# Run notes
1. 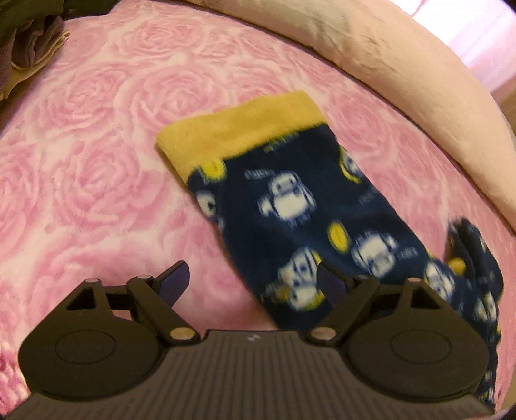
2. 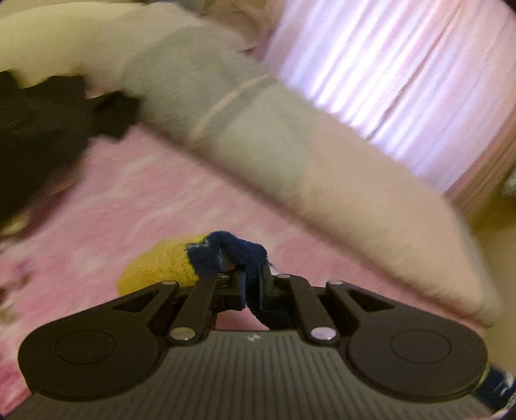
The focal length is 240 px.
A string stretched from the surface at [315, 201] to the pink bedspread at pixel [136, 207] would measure three hundred seventy-seven millimetres.
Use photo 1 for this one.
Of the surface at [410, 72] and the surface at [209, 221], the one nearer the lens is the surface at [209, 221].
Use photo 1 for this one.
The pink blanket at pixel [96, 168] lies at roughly one hundred eighty-seven millimetres from the camera.
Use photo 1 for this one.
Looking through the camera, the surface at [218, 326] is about one hundred seventy-three millimetres away.
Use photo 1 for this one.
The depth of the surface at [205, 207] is one hundred ninety-three millimetres.
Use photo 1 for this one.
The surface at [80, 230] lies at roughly one hundred sixty-six millimetres from the camera.
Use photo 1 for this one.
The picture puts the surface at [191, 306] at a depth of one hundred seventy-three millimetres.
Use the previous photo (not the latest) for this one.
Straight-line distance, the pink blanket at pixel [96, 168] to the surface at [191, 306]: one hundred forty-nine millimetres.
